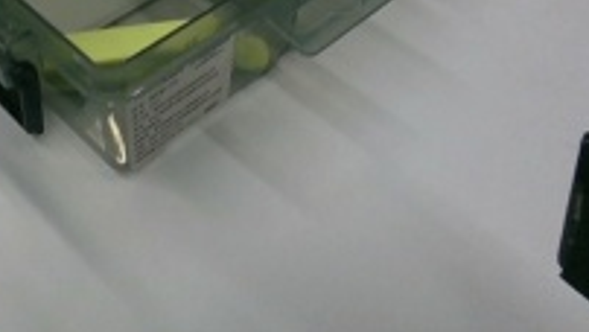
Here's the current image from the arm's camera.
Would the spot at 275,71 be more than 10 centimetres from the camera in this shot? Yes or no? yes
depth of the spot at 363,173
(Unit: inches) 6.8 inches
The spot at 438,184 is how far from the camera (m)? 0.175 metres
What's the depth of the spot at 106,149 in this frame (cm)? 15.7 centimetres
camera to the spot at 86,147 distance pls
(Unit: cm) 16.5 centimetres
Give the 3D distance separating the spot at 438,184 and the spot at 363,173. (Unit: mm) 20 millimetres
